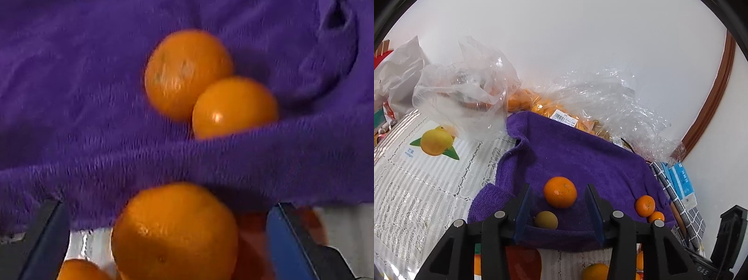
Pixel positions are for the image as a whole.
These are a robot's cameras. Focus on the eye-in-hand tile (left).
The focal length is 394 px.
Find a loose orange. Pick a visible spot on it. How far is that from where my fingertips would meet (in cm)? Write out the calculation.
Where the fingertips would meet: pixel (169, 216), depth ≈ 12.9 cm
Loose orange: pixel (175, 242), depth ≈ 11.4 cm
Forward = object depth − fingertip depth = 11.4 − 12.9 = -1.5 cm
Right of the fingertips ≈ 0.1 cm
Down from the fingertips ≈ 0.4 cm
Straight-line distance = √(forward² + right² + down²) = √((-1.5)² + 0.1² + 0.4²) = 1.6 cm
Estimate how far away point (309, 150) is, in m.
0.124
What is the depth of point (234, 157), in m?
0.130
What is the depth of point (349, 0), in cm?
15.6
